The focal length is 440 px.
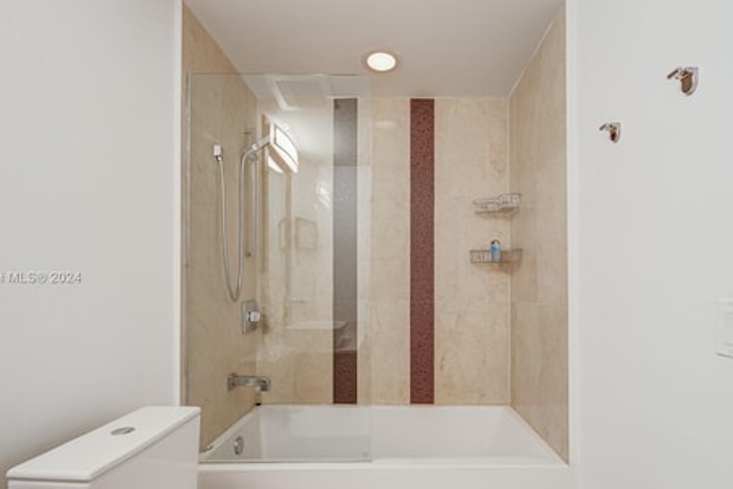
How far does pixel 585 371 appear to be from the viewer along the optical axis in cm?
162

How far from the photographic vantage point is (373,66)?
2.37 m

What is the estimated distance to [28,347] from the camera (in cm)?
108

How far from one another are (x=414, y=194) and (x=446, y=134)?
422 mm

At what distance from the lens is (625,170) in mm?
1363

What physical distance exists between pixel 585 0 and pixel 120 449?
6.86 ft

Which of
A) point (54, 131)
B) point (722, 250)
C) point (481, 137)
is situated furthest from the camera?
point (481, 137)

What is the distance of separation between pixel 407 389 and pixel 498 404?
554 mm

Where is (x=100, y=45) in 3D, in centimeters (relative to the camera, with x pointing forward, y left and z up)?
(142, 79, 59)

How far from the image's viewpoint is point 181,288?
1825mm

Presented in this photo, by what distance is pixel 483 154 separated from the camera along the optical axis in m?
2.75

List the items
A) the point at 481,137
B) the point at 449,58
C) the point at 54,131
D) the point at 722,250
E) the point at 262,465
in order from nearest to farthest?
1. the point at 722,250
2. the point at 54,131
3. the point at 262,465
4. the point at 449,58
5. the point at 481,137

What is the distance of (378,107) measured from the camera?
283cm

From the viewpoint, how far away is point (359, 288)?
78.1 inches

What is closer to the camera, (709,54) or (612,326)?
(709,54)

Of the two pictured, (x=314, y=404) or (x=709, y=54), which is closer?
(x=709, y=54)

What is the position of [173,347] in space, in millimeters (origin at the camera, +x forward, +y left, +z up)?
(1797, 771, -422)

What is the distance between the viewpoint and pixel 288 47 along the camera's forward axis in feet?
7.38

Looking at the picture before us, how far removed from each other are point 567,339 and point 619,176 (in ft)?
2.23

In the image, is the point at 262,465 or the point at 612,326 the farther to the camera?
the point at 262,465

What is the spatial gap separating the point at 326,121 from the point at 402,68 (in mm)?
652

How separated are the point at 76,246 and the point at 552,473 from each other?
5.92ft

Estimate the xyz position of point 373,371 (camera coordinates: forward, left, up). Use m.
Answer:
(2.69, -0.05, -0.80)
